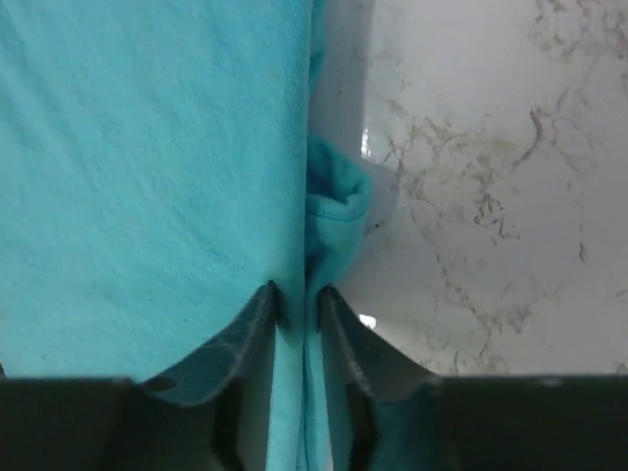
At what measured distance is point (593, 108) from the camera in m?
0.10

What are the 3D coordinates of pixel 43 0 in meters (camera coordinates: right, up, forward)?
(-0.091, 0.079, 0.149)

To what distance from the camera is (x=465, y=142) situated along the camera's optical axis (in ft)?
0.38

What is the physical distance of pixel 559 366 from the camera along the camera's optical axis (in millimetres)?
125

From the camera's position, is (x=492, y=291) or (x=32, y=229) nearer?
(x=492, y=291)

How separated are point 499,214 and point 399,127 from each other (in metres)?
0.04

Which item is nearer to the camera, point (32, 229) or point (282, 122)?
point (282, 122)

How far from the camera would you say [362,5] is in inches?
4.63

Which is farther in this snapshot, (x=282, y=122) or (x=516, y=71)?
(x=282, y=122)

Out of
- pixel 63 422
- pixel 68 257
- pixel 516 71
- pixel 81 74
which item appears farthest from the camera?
pixel 68 257

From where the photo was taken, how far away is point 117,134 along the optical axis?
0.15m

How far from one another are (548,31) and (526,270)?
5.8 centimetres

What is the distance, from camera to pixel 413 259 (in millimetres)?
135

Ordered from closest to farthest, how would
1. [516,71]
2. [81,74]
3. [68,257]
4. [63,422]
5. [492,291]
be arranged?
1. [63,422]
2. [516,71]
3. [492,291]
4. [81,74]
5. [68,257]

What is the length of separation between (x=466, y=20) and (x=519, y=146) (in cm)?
3.3

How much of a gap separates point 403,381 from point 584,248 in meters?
0.07

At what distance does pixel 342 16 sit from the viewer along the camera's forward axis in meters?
0.12

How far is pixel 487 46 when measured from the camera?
4.24 inches

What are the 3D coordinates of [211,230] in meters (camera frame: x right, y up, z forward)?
(-0.035, 0.002, 0.151)

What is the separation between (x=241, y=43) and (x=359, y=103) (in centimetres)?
3.8

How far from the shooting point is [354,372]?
80 mm

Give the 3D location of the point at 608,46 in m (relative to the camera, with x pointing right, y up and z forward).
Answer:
(0.063, 0.040, 0.097)

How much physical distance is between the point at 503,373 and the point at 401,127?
77mm
